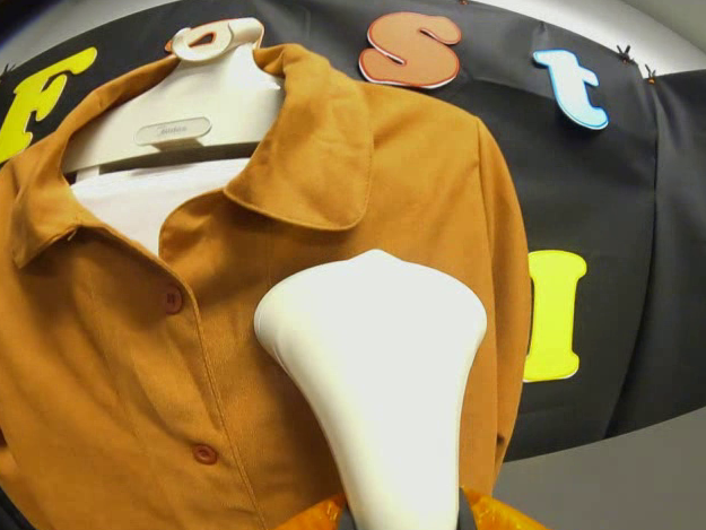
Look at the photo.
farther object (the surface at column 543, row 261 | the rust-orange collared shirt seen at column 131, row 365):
The surface at column 543, row 261
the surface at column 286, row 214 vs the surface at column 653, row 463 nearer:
The surface at column 286, row 214
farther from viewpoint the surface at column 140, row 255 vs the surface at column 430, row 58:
The surface at column 430, row 58
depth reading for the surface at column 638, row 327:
79.2 cm
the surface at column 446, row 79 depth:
66.7 cm
